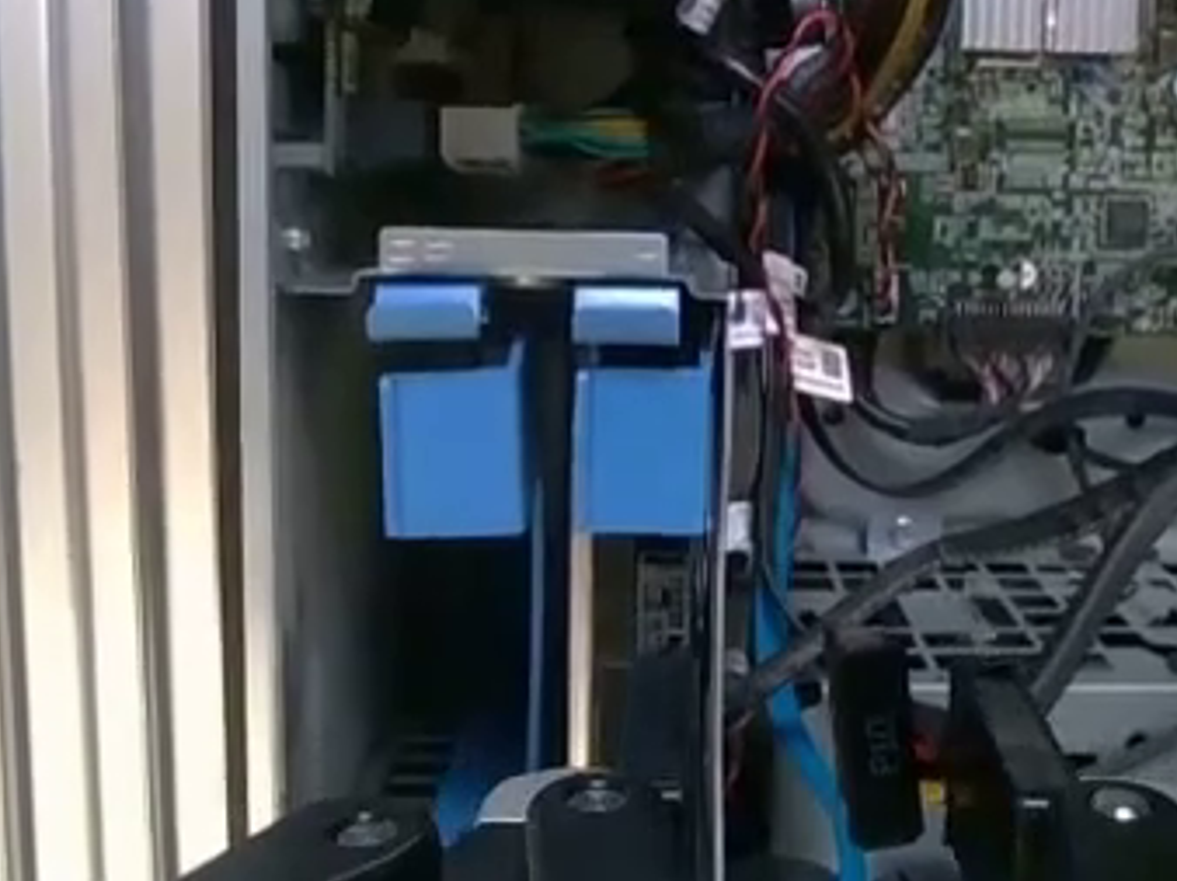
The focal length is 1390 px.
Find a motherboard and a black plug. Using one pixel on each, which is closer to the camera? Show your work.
Motherboard: at (1171, 102), depth ≈ 34.6 cm
Black plug: at (872, 746), depth ≈ 16.3 cm
Depths: 16.3 < 34.6
Closer: black plug
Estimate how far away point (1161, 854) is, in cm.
10.4
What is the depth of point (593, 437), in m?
0.214
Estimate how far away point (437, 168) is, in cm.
25.3
